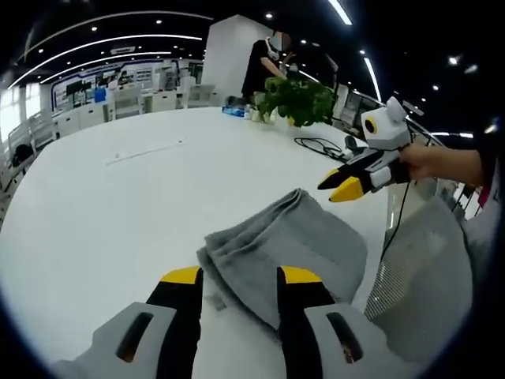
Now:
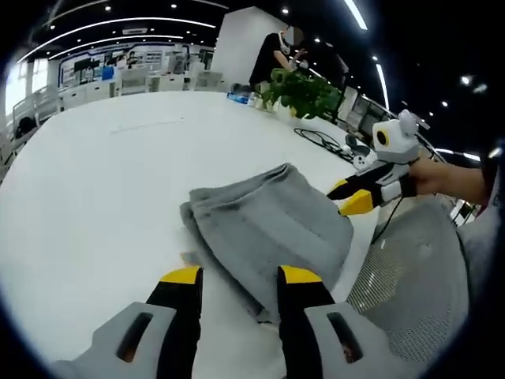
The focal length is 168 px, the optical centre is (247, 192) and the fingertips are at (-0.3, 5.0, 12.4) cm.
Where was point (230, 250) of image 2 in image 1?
[253, 293]
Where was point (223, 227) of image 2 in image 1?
[244, 271]
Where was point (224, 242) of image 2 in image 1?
[248, 287]
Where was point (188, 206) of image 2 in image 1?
[205, 252]
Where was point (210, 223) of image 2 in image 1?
[232, 271]
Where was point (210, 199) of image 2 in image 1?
[228, 243]
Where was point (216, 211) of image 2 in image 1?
[236, 256]
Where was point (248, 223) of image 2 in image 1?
[265, 260]
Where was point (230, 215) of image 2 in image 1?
[248, 256]
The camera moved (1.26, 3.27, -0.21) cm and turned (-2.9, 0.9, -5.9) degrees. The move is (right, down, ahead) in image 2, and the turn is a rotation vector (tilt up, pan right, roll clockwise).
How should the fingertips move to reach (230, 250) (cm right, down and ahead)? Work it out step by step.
Same point in image 1: (253, 293)
Lens distortion: too large to triangulate
Depth by eye ≈ 14.3 cm
Right of the camera ≈ -1.5 cm
Down from the camera ≈ 5.2 cm
Offset = (right, down, depth) − fingertips = (-1.5, 5.2, 14.3) − (-0.3, 5.0, 12.4) = (-1.2, 0.2, 1.9) cm
If I closed now, would that point be between the fingertips? no
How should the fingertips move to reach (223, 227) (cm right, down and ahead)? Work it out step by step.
Same point in image 1: (244, 271)
Lens distortion: too large to triangulate
Depth by eye ≈ 15.6 cm
Right of the camera ≈ -2.2 cm
Down from the camera ≈ 3.4 cm
Offset = (right, down, depth) − fingertips = (-2.2, 3.4, 15.6) − (-0.3, 5.0, 12.4) = (-1.9, -1.6, 3.2) cm
If I closed now, would that point be between the fingertips? no
